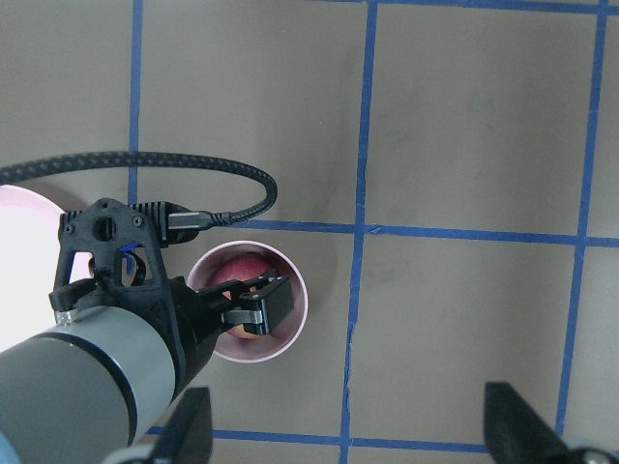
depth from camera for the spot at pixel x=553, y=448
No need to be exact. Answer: It's 11 centimeters away.
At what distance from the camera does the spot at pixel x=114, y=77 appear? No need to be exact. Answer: 47 centimeters from the camera.
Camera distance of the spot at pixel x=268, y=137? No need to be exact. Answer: Approximately 47 centimeters.
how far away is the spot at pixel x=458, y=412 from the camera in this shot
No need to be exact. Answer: The camera is 49 centimeters from the spot at pixel x=458, y=412.
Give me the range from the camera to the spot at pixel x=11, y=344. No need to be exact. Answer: 48 centimeters, roughly.
